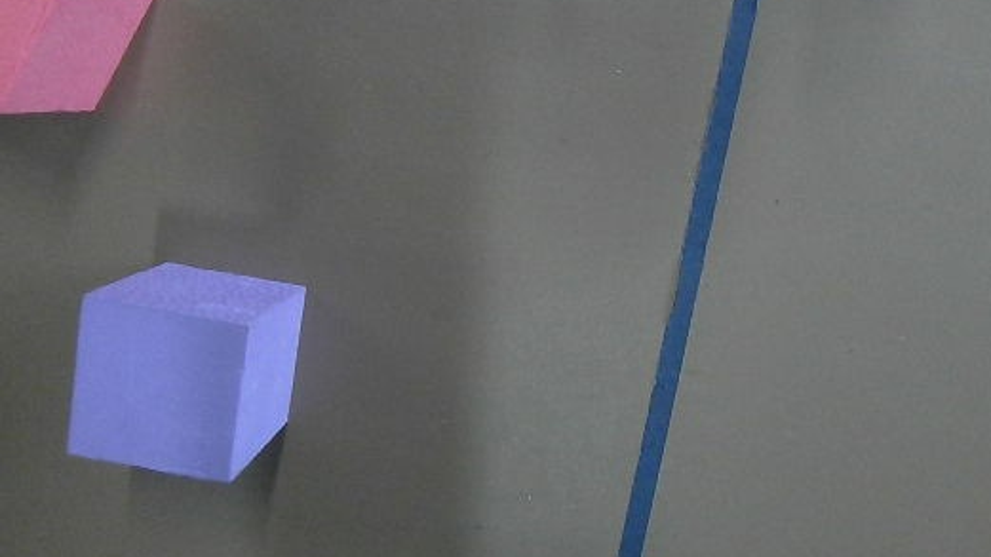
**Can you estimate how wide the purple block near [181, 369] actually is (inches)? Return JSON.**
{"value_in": 3.3}

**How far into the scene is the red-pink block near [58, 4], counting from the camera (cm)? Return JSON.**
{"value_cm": 30.3}

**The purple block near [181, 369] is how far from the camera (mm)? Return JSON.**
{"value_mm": 313}

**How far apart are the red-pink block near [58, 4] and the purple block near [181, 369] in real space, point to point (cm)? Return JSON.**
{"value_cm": 13.4}

